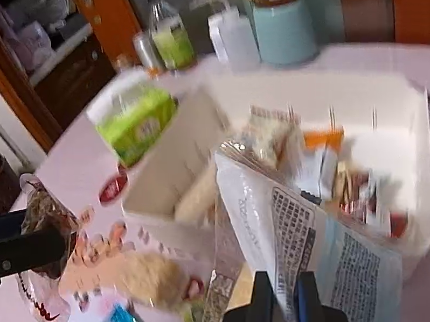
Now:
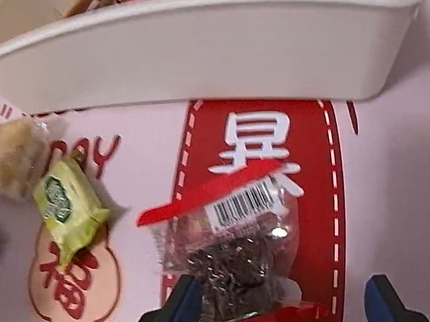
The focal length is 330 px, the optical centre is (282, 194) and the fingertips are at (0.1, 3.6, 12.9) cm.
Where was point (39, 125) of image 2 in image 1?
[181, 262]
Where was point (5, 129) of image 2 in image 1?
[155, 261]
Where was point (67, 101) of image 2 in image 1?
[206, 254]
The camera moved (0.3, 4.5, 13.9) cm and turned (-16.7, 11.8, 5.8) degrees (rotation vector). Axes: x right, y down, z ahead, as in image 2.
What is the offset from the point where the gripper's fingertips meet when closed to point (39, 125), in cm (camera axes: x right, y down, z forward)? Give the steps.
In image 1: (181, 262)
Lens distortion: too large to triangulate
Depth ~ 19.6 cm
Right of the camera ~ -18.5 cm
Down from the camera ~ -5.3 cm
Offset = (right, down, depth) - fingertips = (-18.5, -5.3, 19.6) - (0.1, 3.6, 12.9) = (-18.6, -8.9, 6.7) cm
If I closed now, would that point be between the fingertips? no
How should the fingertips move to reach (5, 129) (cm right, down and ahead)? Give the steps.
In image 1: (155, 261)
Lens distortion: too large to triangulate
Depth ~ 18.0 cm
Right of the camera ~ -21.0 cm
Down from the camera ~ -5.0 cm
Offset = (right, down, depth) - fingertips = (-21.0, -5.0, 18.0) - (0.1, 3.6, 12.9) = (-21.1, -8.6, 5.1) cm
If I closed now, would that point be between the fingertips? no
